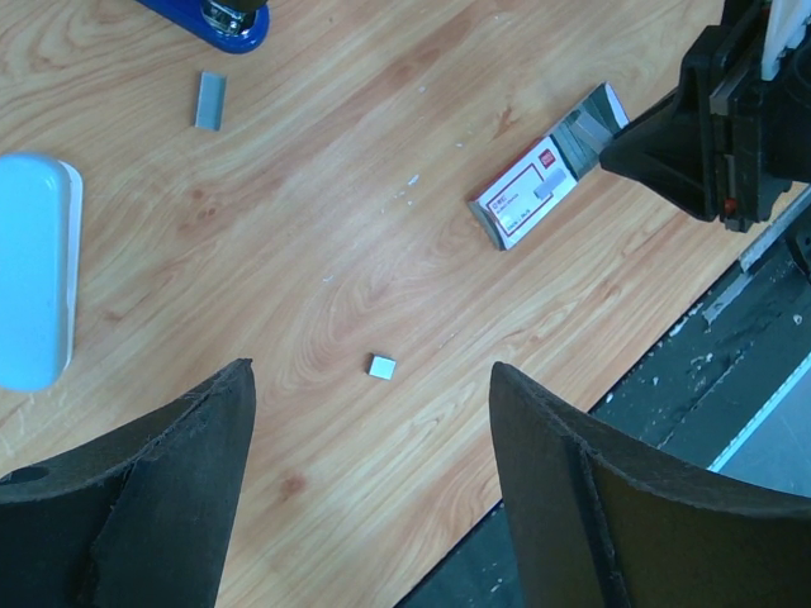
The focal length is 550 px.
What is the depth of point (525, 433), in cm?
11.6
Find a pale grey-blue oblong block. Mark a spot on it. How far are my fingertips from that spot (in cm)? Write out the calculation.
Where the fingertips would meet: pixel (371, 373), depth ≈ 14.9 cm
Pale grey-blue oblong block: pixel (210, 101), depth ≈ 28.6 cm
Forward = object depth − fingertip depth = 28.6 − 14.9 = 13.7 cm
Right of the fingertips ≈ -8.5 cm
Down from the fingertips ≈ -12.6 cm
Total distance = √(forward² + right² + down²) = √(13.7² + (-8.5)² + (-12.6)²) = 20.5 cm
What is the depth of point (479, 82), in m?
0.339
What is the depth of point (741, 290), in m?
0.433
